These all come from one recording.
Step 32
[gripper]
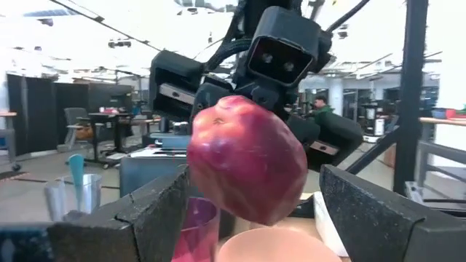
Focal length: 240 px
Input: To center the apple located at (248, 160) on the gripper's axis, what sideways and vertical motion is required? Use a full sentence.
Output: Getting the TCP in line with the apple located at (248, 160) takes 0.4 centimetres left and 0.6 centimetres up.
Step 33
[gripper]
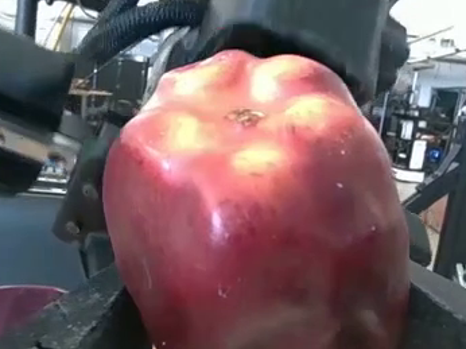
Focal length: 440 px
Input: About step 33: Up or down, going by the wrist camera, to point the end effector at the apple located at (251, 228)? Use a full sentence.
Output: The gripper, to aim squarely at the apple located at (251, 228), must move in the image up.
